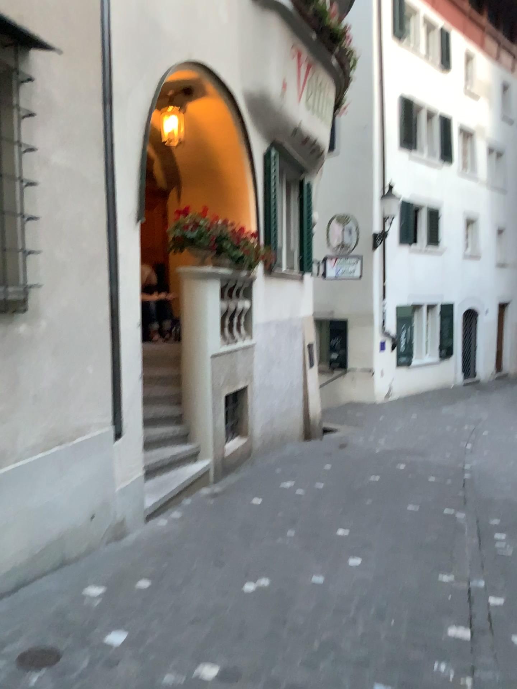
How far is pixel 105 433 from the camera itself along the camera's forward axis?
13.3 feet

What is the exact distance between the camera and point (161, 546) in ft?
13.3

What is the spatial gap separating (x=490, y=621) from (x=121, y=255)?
3312 millimetres

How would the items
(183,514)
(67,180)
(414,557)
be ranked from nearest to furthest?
(67,180)
(414,557)
(183,514)

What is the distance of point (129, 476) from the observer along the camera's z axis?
438 cm

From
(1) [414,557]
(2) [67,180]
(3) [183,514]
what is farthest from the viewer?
(3) [183,514]

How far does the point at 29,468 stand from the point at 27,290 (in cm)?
101

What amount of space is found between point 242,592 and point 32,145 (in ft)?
9.39

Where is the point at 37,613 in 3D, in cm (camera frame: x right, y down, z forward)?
(-112, 141, 293)

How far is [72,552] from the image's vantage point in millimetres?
3670

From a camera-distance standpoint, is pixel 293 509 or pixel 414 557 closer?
pixel 414 557

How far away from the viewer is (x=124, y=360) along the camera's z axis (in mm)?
4270

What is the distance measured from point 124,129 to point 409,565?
373 centimetres

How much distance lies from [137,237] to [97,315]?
2.80ft

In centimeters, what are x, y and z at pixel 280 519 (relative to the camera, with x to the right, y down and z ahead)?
(18, 148, 466)

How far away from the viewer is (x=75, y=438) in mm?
3707

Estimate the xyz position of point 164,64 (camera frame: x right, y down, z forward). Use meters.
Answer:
(-0.76, -2.22, 4.68)

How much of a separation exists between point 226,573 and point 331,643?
102cm

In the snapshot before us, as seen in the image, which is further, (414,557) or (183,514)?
(183,514)

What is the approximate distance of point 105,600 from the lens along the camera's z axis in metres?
3.12

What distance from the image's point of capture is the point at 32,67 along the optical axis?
10.7 ft

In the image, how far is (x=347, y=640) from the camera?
2.84 meters
